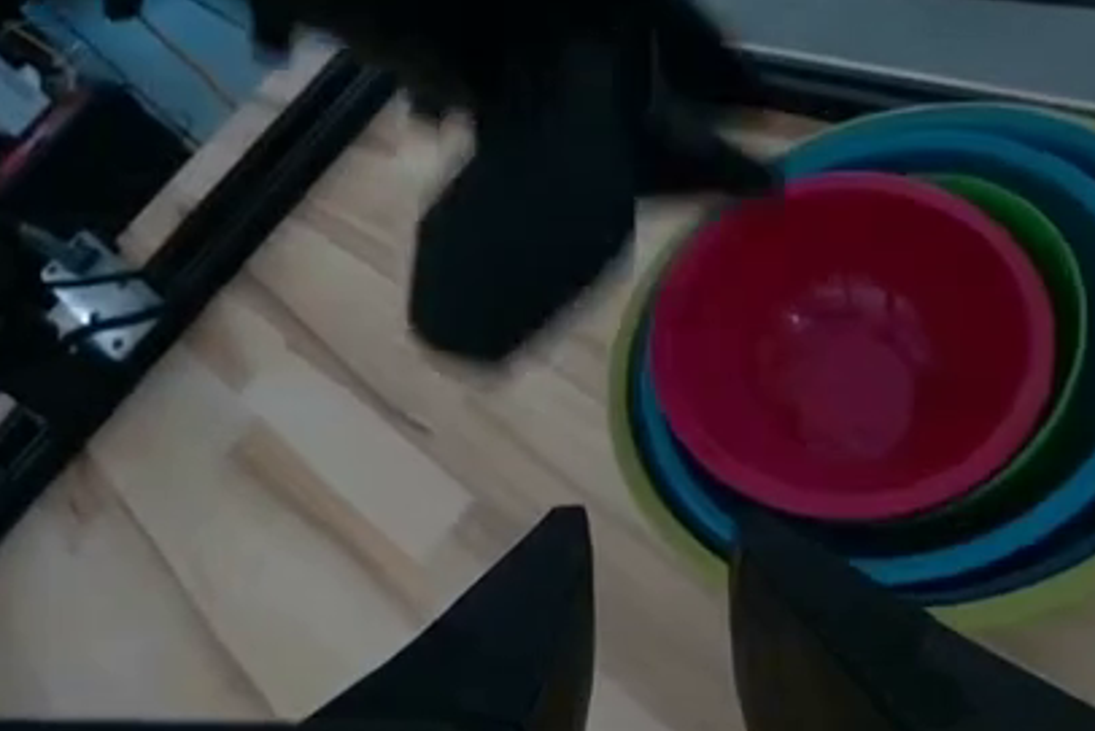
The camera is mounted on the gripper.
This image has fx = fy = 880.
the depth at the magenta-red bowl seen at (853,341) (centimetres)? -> 31.2 cm
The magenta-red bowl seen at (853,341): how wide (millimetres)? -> 128 mm
